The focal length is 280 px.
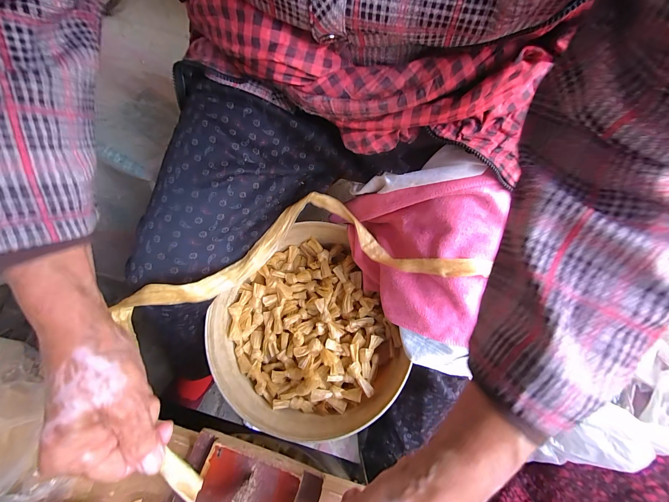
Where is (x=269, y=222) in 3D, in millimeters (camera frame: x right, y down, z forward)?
(-81, -36, 352)

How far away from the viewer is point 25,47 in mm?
175

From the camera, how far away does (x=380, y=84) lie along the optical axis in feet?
0.819

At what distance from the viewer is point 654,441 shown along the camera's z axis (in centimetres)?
47.3

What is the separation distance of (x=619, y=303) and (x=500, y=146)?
19.8cm

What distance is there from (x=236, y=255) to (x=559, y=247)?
0.300 meters

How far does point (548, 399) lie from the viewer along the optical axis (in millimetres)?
159

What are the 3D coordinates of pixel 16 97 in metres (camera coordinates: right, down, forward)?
(-0.190, -0.092, 0.169)

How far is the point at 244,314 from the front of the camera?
1.522ft

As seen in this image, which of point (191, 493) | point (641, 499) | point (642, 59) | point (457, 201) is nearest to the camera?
point (642, 59)

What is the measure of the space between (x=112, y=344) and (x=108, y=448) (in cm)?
6.6

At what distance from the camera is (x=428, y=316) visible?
1.179ft

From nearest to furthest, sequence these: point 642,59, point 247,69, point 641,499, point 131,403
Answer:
point 642,59, point 131,403, point 247,69, point 641,499

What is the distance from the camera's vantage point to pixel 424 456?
0.592 ft

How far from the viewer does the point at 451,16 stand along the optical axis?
186 mm

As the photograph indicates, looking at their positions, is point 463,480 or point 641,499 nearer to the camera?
point 463,480

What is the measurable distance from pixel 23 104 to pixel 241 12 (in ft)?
0.569

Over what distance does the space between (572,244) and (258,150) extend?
293 millimetres

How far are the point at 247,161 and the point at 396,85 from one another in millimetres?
171

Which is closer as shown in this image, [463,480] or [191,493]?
[463,480]

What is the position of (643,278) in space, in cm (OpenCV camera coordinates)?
(16.9, 1.5, 15.4)

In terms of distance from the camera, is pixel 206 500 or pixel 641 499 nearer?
pixel 206 500

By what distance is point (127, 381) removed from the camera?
193mm
